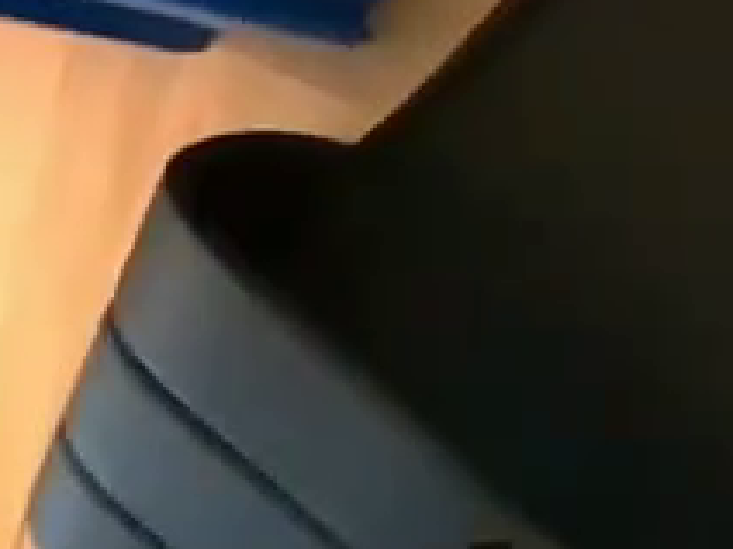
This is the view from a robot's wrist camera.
1. Between the spot at pixel 84,295 and the spot at pixel 503,260, what's closest to the camera? Use a full sentence.
Between the spot at pixel 503,260 and the spot at pixel 84,295, the nearer to the camera turns out to be the spot at pixel 503,260.
2. How far from the camera would you say the spot at pixel 689,481 is? Use a full sentence.
The z-distance from the camera to the spot at pixel 689,481 is 173 millimetres.
3. Estimate the real-world distance between the spot at pixel 278,46 and the spot at pixel 503,260. Use a full sentence.
The real-world distance between the spot at pixel 278,46 and the spot at pixel 503,260 is approximately 67 millimetres.
